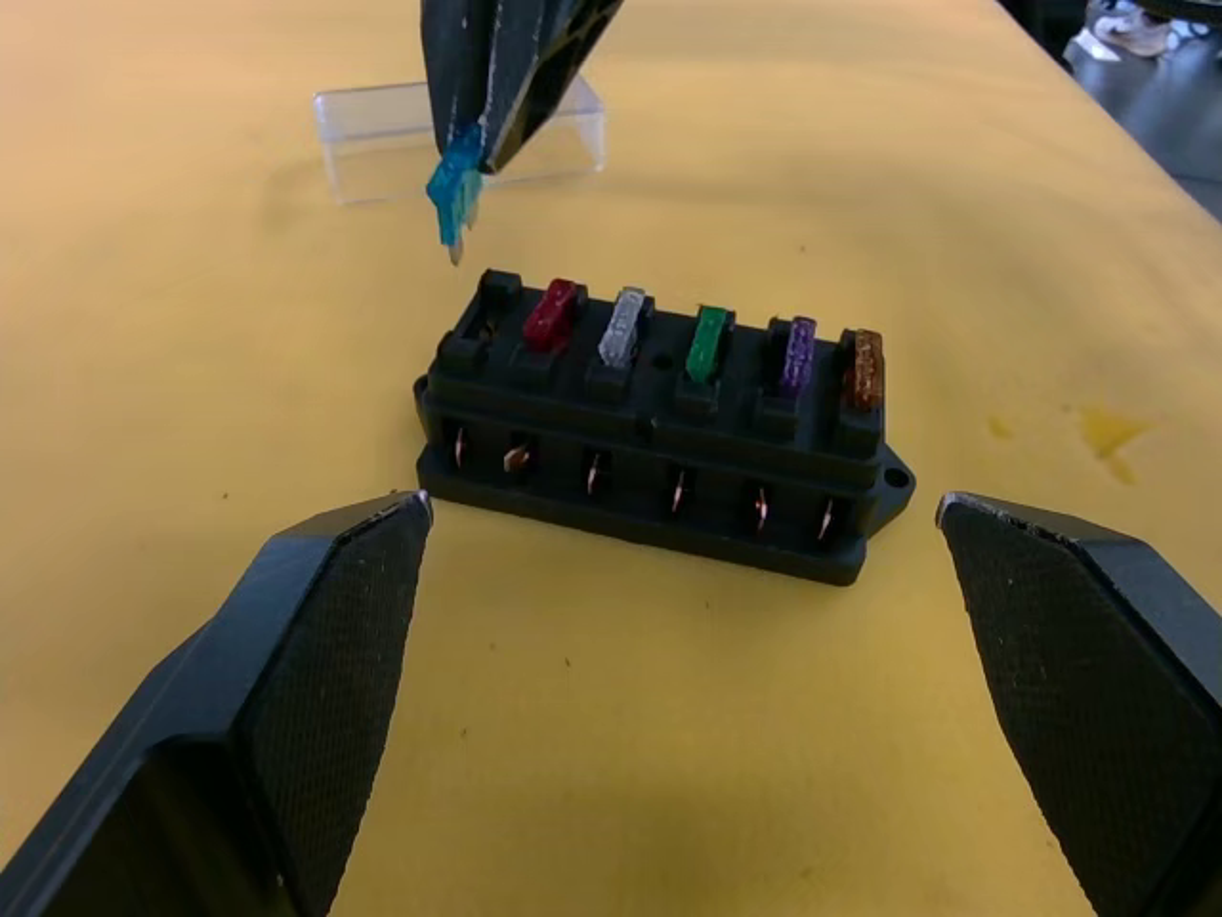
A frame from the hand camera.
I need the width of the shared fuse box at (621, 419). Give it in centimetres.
5.1 cm
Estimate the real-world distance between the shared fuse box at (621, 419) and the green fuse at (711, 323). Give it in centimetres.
2.8 cm
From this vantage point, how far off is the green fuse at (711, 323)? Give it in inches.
6.0 in
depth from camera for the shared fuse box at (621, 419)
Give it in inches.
5.7 in
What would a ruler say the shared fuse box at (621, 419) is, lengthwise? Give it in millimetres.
105 mm
